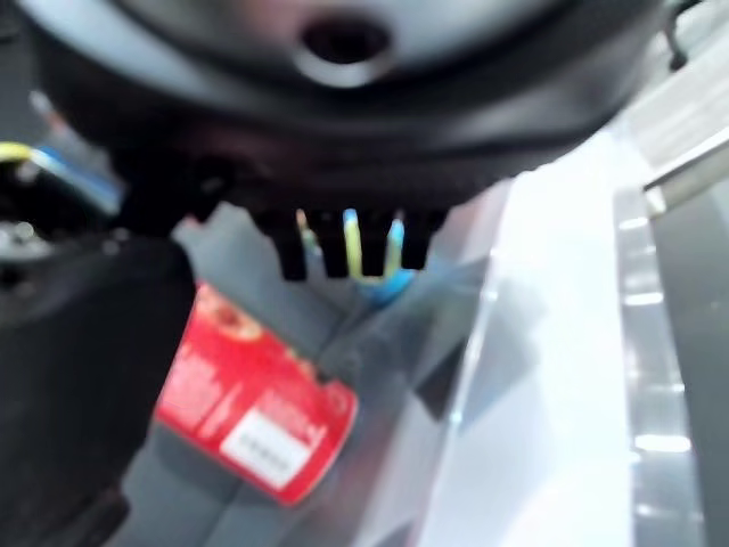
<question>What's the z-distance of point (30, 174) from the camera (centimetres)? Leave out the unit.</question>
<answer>12.1</answer>
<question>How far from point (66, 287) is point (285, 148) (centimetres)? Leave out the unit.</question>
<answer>4.1</answer>
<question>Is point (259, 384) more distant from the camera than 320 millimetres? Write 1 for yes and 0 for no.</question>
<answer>0</answer>
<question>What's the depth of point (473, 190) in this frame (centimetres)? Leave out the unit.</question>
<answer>7.1</answer>
